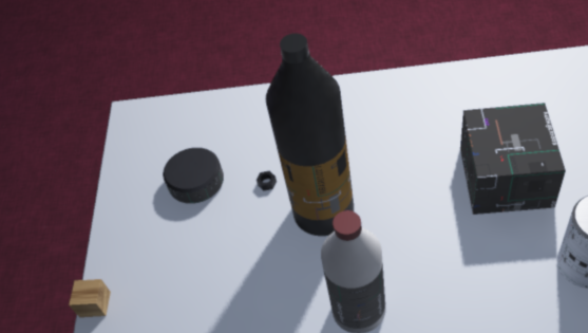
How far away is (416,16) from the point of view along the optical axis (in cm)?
224.0

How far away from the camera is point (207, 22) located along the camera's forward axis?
235.8 cm

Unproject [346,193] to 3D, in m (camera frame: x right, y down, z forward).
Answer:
(0.070, 0.036, 0.912)

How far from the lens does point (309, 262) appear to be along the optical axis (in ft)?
3.054

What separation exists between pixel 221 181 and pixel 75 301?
26.3 centimetres

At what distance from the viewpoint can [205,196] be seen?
1011 mm

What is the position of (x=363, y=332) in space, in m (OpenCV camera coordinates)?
(0.087, 0.208, 0.853)

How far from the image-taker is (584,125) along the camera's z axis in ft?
3.323

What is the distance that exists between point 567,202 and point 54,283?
1.327 meters

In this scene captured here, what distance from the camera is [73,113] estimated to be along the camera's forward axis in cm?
216.8

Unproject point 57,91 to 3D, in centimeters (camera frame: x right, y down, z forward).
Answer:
(-74.4, -23.5, 224.1)

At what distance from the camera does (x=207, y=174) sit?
1.007 meters

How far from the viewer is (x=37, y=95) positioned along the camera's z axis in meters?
2.241

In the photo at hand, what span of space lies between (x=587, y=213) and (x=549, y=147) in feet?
0.422

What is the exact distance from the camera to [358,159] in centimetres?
103.2
